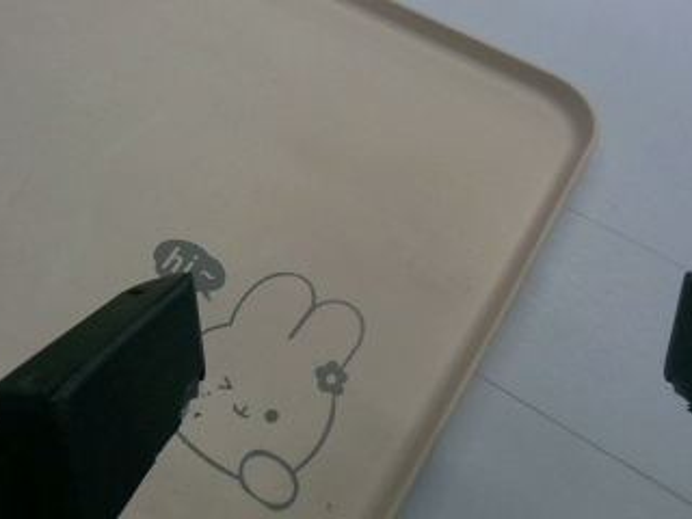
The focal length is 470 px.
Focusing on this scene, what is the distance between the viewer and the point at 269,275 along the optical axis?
0.631 ft

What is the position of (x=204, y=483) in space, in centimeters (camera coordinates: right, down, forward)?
(-4.6, 7.3, 15.7)

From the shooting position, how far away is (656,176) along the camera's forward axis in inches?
8.71

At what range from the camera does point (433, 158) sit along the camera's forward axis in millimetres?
221

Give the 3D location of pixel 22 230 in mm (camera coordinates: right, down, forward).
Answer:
(-130, -12, 202)

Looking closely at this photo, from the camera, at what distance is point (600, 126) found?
0.235 m

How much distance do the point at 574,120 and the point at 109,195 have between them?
22.4cm

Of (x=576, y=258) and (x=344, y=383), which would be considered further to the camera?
(x=576, y=258)

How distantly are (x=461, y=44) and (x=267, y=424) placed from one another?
0.215 meters

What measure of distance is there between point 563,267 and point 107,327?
0.180 m

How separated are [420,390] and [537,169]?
0.122 m

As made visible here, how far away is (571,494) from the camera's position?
0.155 metres

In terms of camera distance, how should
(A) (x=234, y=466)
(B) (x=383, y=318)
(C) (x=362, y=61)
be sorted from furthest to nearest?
(C) (x=362, y=61)
(B) (x=383, y=318)
(A) (x=234, y=466)

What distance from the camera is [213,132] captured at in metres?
0.227

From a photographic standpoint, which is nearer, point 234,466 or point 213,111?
point 234,466

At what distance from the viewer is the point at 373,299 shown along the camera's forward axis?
0.615ft

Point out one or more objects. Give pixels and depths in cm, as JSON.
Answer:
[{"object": "printed rabbit drawing", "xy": [267, 407], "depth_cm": 16.8}]

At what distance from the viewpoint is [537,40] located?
0.266 metres
